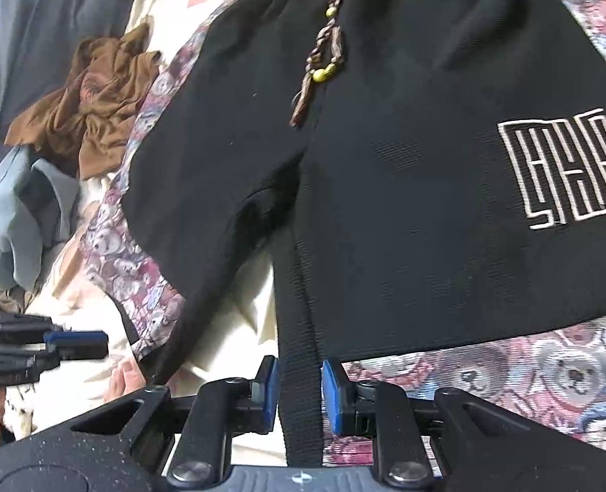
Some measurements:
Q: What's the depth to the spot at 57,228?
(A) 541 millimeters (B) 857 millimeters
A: (A) 541 millimeters
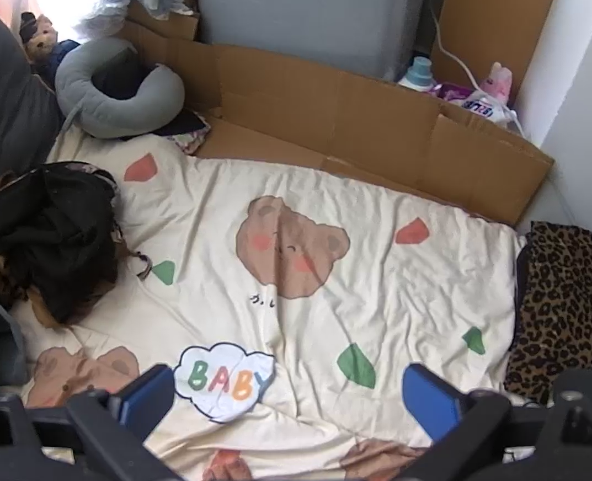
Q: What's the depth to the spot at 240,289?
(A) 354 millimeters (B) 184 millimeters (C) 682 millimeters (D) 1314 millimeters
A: (C) 682 millimeters
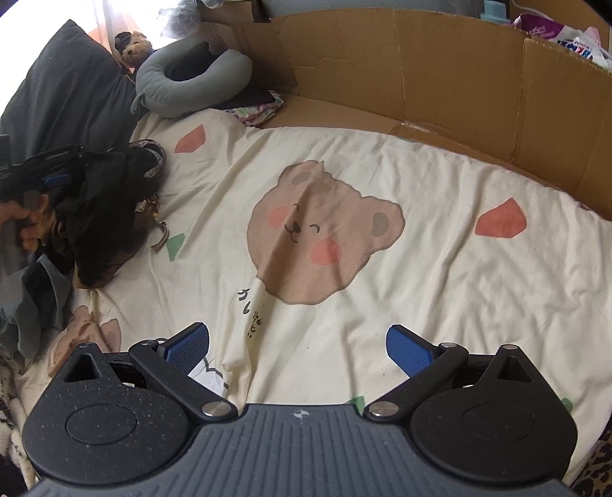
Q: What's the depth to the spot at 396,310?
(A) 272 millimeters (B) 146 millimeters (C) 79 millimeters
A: (A) 272 millimeters
